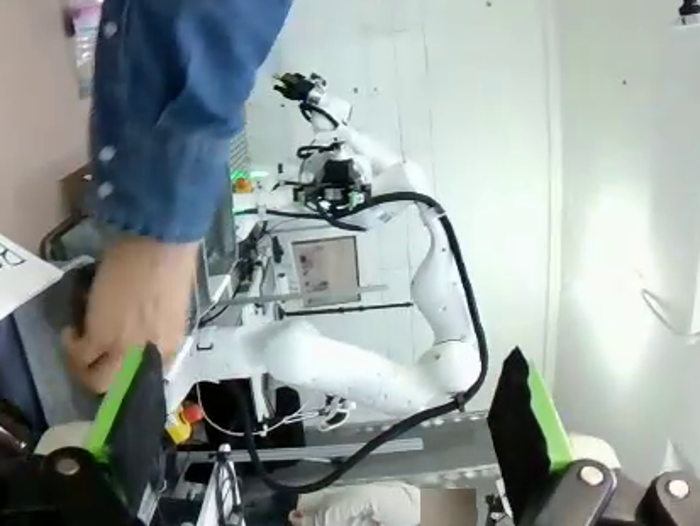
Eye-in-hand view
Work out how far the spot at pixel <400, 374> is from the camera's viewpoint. 1.20 m
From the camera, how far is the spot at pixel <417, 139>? 3.78 m
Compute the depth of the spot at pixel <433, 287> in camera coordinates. 1.25 m
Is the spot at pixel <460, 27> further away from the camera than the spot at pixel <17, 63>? Yes
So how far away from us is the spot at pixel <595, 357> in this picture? 3.62 m
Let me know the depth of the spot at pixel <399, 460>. 3.94 m
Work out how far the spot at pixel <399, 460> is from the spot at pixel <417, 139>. 2.08 m
